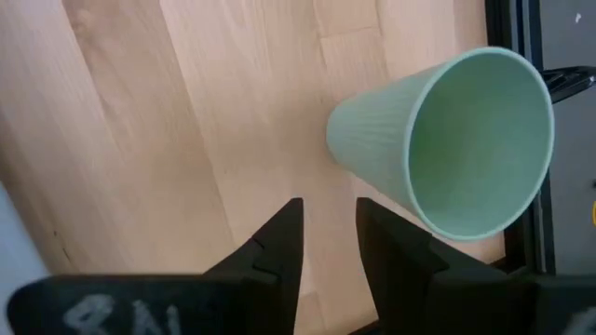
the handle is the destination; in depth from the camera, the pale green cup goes farther
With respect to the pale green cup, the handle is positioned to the right in the frame.
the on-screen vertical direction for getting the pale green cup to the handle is up
